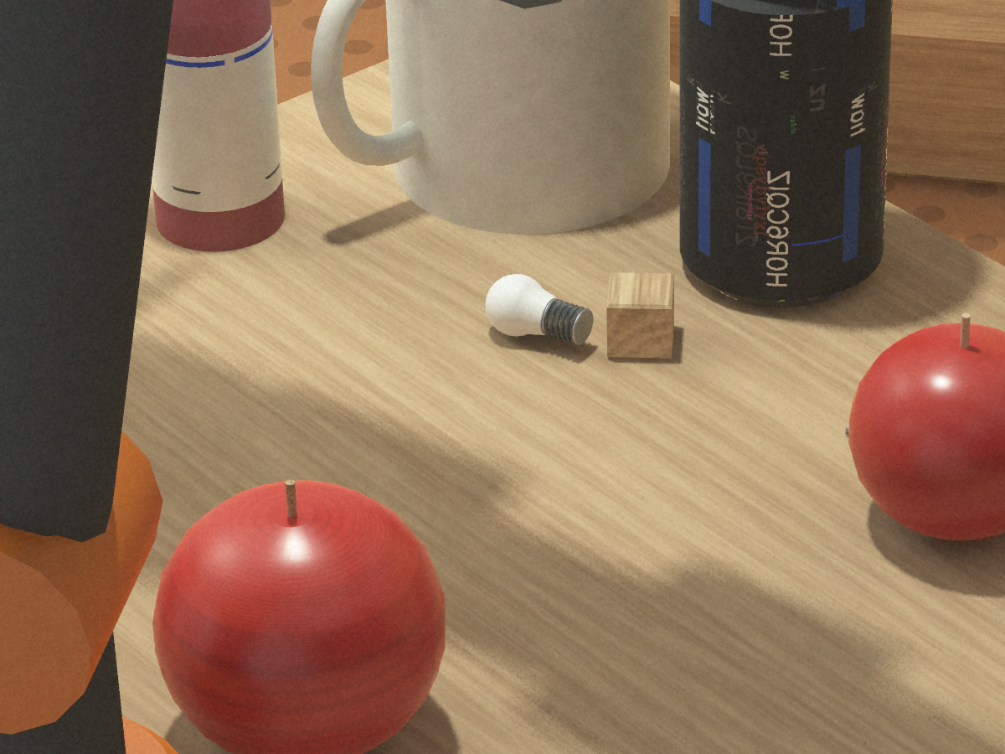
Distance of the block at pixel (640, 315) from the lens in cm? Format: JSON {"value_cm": 114.1}
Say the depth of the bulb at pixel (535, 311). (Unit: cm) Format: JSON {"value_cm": 115.0}
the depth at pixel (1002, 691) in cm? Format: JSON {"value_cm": 101.2}
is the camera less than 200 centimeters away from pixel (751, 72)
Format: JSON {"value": true}
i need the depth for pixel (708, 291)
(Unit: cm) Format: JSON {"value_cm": 118.1}
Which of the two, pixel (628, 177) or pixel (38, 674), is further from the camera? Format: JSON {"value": "pixel (628, 177)"}
